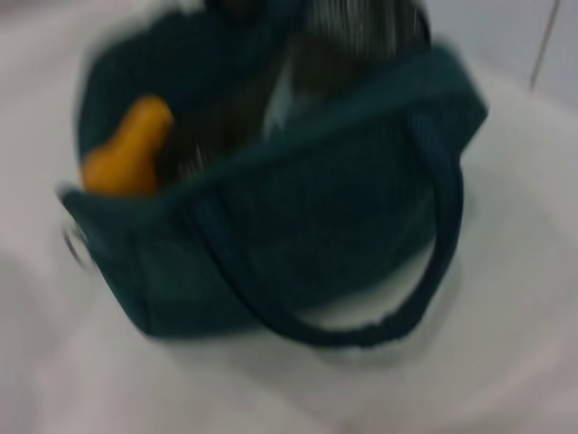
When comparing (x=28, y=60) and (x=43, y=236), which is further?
(x=28, y=60)

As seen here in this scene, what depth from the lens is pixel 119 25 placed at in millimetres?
657

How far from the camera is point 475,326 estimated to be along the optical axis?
0.382 metres

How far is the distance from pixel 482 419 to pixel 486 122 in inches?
11.15

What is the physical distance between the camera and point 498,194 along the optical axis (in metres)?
0.467

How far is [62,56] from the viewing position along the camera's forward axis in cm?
62.9

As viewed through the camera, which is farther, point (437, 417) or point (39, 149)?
point (39, 149)

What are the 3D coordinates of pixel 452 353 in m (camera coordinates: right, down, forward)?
(0.106, 0.091, 0.371)

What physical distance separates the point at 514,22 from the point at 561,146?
4.69 inches

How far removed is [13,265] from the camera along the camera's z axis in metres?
0.443

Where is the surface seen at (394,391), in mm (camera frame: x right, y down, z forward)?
(64, 112, 357)

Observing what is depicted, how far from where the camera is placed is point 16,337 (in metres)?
0.403

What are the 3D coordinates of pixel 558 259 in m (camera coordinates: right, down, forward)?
(0.198, 0.030, 0.414)

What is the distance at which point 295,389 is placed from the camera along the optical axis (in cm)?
36.3

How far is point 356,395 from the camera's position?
358 millimetres

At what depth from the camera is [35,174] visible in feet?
1.664

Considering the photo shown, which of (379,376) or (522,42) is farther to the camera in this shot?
(522,42)

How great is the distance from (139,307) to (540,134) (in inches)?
15.15

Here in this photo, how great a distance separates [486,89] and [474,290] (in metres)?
0.245

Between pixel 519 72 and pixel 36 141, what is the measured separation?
1.540 feet

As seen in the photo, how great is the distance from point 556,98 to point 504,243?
17.4cm

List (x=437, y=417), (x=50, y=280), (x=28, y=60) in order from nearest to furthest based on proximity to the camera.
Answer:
(x=437, y=417) → (x=50, y=280) → (x=28, y=60)

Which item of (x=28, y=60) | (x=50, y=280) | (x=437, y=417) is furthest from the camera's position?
(x=28, y=60)
